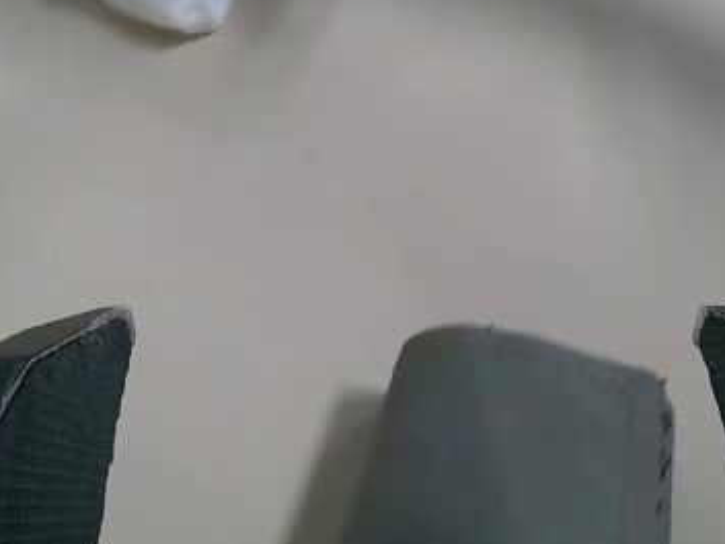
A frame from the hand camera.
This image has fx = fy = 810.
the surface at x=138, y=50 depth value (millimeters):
277
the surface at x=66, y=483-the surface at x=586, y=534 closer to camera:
surface at x=66, y=483
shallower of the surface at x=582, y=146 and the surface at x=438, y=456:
surface at x=438, y=456
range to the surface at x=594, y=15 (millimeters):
315
